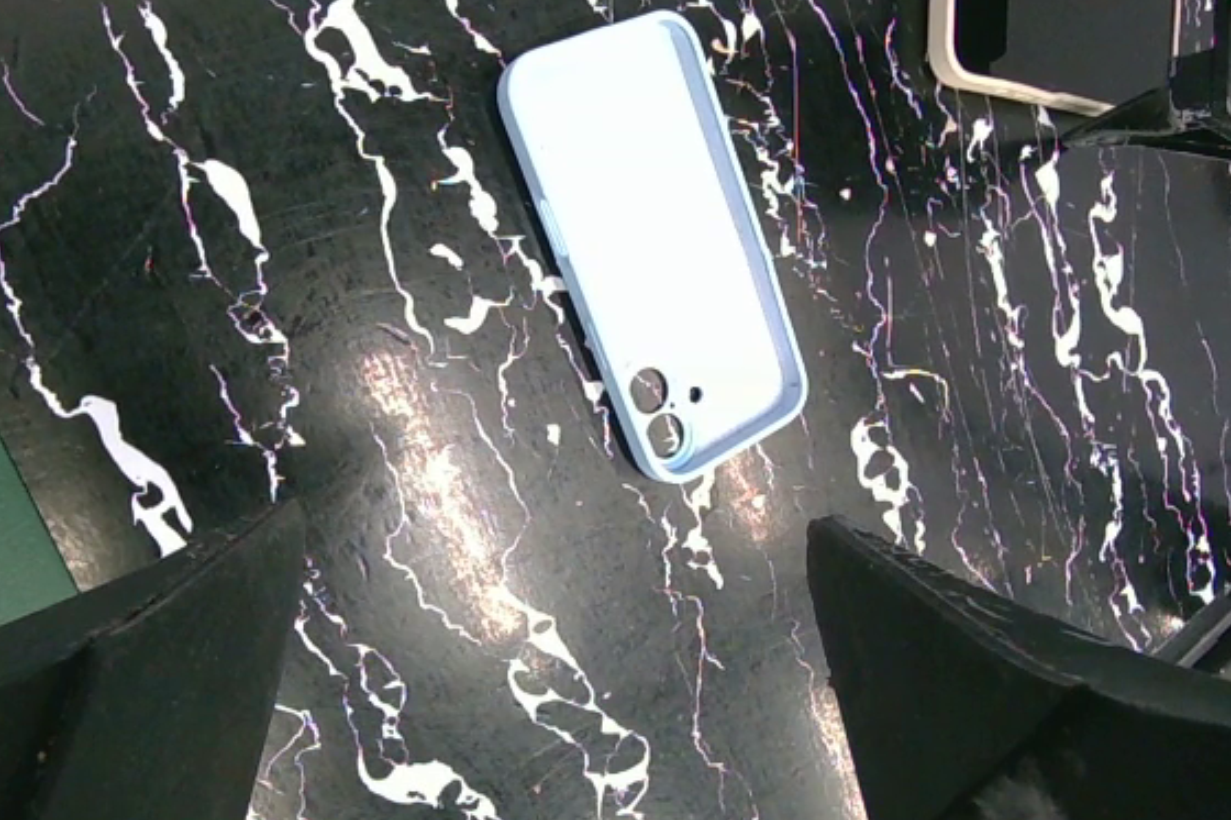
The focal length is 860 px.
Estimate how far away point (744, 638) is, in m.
0.329
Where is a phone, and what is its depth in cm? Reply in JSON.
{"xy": [614, 117], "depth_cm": 28.8}
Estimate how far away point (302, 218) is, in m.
0.251
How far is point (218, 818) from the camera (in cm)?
11.1
